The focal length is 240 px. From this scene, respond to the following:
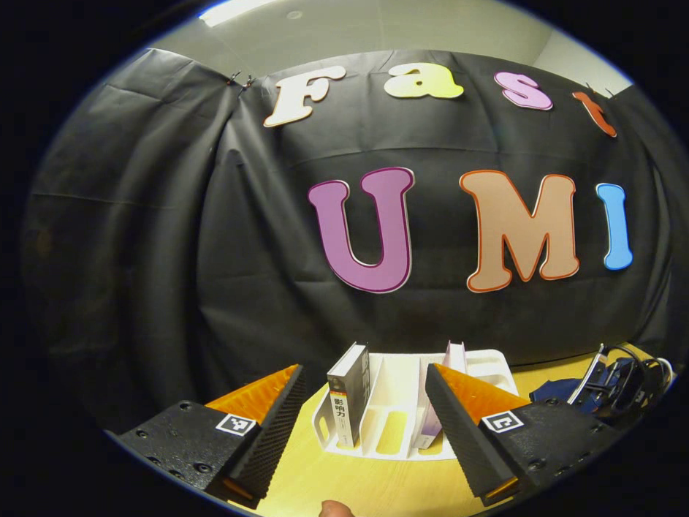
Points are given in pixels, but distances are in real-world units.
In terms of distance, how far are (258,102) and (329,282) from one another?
80.0cm

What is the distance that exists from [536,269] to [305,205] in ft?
2.072

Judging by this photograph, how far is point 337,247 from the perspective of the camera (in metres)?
0.585

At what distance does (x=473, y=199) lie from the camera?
0.472 m

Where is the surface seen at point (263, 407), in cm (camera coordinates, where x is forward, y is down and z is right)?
(8.4, 7.8, -4.0)

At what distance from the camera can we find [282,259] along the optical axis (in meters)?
0.636

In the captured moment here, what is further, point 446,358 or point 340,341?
point 340,341

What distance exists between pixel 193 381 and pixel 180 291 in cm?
29.5

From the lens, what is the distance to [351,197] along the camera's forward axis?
1.856ft

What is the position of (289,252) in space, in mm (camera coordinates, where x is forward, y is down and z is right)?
(631, -18, -151)

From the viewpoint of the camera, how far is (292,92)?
2.049 feet

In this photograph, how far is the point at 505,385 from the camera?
0.924 ft

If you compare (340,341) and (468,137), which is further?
(340,341)

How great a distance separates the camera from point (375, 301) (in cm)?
58.5

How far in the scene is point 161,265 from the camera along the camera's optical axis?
0.450m

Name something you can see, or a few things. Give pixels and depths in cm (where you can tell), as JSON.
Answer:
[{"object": "pale book", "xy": [456, 357], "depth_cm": 34.2}, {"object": "dark book", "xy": [348, 390], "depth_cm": 32.7}, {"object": "bookshelf", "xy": [401, 413], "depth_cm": 41.7}, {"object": "schoolbag", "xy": [559, 390]}]

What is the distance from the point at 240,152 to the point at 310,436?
883 millimetres
